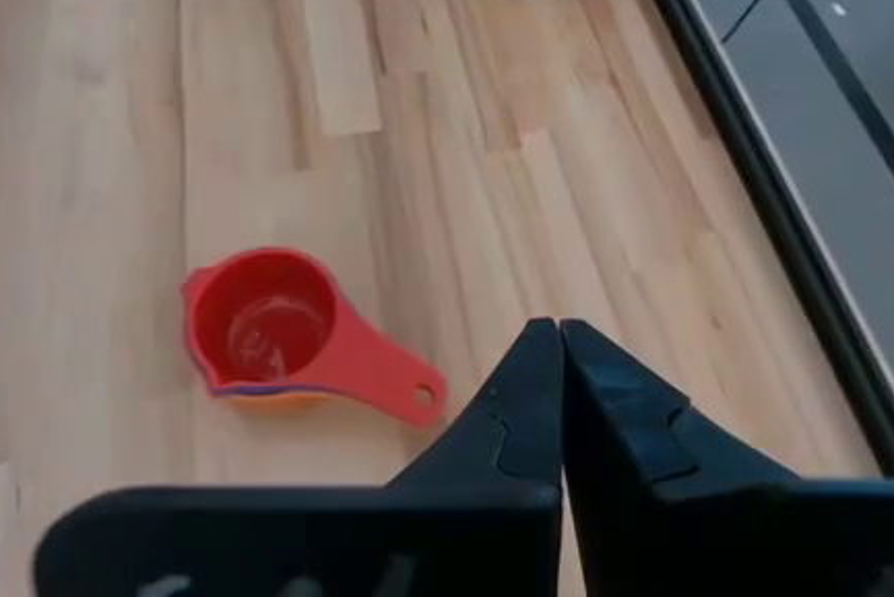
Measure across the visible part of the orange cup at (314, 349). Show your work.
Actual span ≈ 6.7 cm
Edge pixels: (307, 396), (326, 270)
Span in the image = √((326 - 307)² + (396 - 270)²) = 127 px
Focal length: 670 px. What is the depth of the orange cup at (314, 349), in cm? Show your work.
Distance from the camera = focal length × actual span / span in the image = 670 × 6.7 / 127 = 35.3 cm
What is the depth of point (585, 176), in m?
0.482
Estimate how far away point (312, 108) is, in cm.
48.4
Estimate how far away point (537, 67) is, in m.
0.529
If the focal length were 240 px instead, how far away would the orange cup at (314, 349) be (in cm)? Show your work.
Distance from the camera = focal length × actual span / span in the image = 240 × 6.7 / 127 = 12.7 cm
